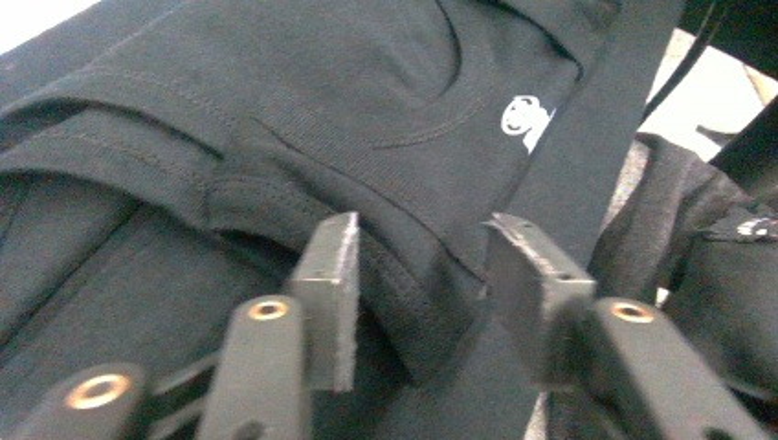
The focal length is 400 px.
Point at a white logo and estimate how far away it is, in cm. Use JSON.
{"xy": [525, 118], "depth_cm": 16.2}
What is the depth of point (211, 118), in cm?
12.7
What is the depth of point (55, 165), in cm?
10.4
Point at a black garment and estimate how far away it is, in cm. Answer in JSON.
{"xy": [276, 110], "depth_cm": 12.7}
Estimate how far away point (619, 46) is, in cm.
21.9
